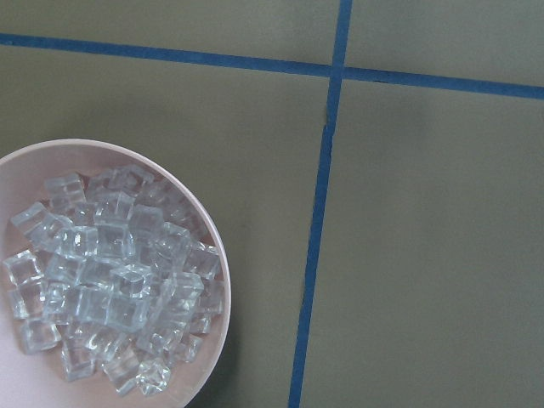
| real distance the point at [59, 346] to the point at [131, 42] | 26.1 cm |
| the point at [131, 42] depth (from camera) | 34.1 cm |
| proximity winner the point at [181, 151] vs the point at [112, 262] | the point at [112, 262] |
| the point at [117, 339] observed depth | 30.5 cm |
